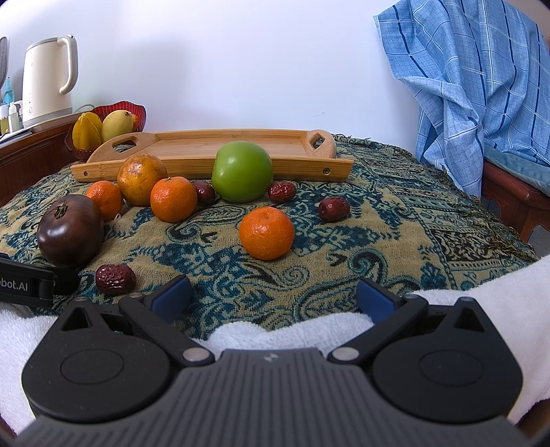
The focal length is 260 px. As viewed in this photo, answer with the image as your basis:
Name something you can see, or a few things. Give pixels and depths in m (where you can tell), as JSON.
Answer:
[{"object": "white towel", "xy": [292, 329]}, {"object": "wooden tray", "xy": [207, 147], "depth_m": 0.416}, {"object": "paisley cloth", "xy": [394, 220], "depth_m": 0.217}]

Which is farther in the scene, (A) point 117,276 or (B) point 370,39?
(B) point 370,39

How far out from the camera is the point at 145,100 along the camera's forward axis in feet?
2.174

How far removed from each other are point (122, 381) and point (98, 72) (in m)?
0.956

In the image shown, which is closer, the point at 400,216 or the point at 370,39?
the point at 400,216

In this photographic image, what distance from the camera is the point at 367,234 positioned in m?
0.197

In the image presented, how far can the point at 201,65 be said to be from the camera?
618mm

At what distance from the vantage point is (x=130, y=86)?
2.096 ft

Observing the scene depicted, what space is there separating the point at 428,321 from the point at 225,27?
0.782 meters

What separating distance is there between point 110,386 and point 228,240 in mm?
151

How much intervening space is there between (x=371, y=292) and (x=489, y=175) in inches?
21.23

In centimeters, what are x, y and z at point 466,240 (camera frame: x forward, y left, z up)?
(19.4, -18.6, -1.9)

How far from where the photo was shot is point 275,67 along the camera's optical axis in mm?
620

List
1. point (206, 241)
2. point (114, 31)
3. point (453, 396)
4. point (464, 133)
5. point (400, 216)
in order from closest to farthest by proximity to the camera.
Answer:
point (453, 396) < point (206, 241) < point (400, 216) < point (464, 133) < point (114, 31)

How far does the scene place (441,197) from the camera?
285 millimetres

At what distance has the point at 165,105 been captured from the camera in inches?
26.48

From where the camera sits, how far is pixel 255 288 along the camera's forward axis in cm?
15.2

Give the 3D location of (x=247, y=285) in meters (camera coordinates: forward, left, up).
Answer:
(0.154, 0.016, -0.040)
